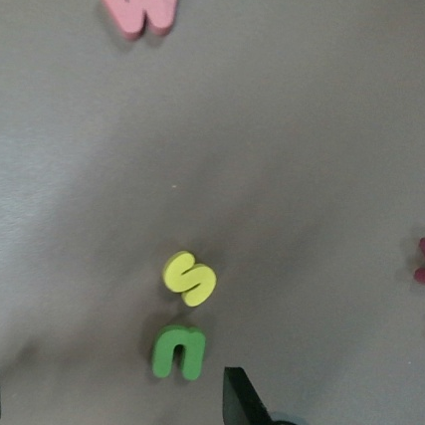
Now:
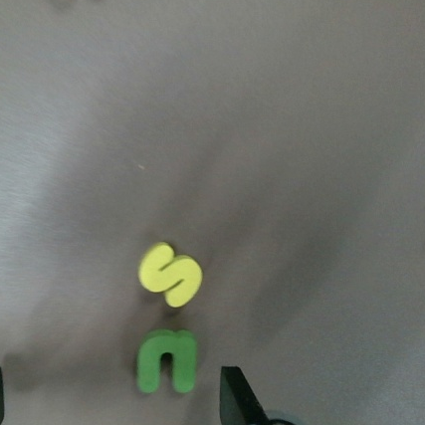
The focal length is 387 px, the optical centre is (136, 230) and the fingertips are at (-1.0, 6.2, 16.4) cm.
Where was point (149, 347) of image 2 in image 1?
[165, 339]
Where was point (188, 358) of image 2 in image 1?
[197, 351]
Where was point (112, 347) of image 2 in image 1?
[133, 337]
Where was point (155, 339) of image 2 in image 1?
[171, 333]
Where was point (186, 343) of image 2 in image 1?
[197, 338]
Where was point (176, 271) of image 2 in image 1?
[195, 276]
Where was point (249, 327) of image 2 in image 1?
[249, 330]
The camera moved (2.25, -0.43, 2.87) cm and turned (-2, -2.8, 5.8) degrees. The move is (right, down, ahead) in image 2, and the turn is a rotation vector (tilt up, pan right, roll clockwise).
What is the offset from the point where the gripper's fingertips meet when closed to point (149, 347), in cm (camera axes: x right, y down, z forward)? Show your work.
Match in image 1: (165, 339)
Lens distortion: small
Without the rotation = (165, 339) rotated by (2, 2.8, -5.8) degrees = (194, 321)
Parallax in x = 194 - 149 = 45 px
Pixels from centre = 194 - 136 = 58 px
Depth = (focal length * move right - pixels from centre * move ahead) / parallax = (387 * 2.25 - 58 * 2.87) / 45 = (870.75 - 166.46) / 45 = 704.29 / 45 = 15.7 cm
Right of the camera = (x - centre x) * depth / focal length = (149 - 136) * 15.7 / 387 = 0.5 cm
Down from the camera = (y - centre y) * depth / focal length = (347 - 230) * 15.7 / 387 = 4.7 cm
From the fingertips = (right, down, depth) - fingertips = (0.5, 4.7, 15.7) - (-1.0, 6.2, 16.4) = (1.5, -1.5, -0.7) cm
If I closed now, would that point be between the fingertips? maybe
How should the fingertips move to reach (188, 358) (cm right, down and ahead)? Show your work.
Match in image 1: (197, 351)
Lens distortion: small
Without the rotation = (197, 351) rotated by (2, 2.8, -5.8) degrees = (227, 330)
Parallax in x = 227 - 188 = 39 px
Pixels from centre = 227 - 136 = 91 px
Depth = (focal length * move right - pixels from centre * move ahead) / parallax = (387 * 2.25 - 91 * 2.87) / 39 = (870.75 - 261.17) / 39 = 609.58 / 39 = 15.6 cm
Right of the camera = (x - centre x) * depth / focal length = (188 - 136) * 15.6 / 387 = 2.1 cm
Down from the camera = (y - centre y) * depth / focal length = (358 - 230) * 15.6 / 387 = 5.2 cm
From the fingertips = (right, down, depth) - fingertips = (2.1, 5.2, 15.6) - (-1.0, 6.2, 16.4) = (3.1, -1.0, -0.8) cm
If I closed now, would that point be between the fingertips? maybe
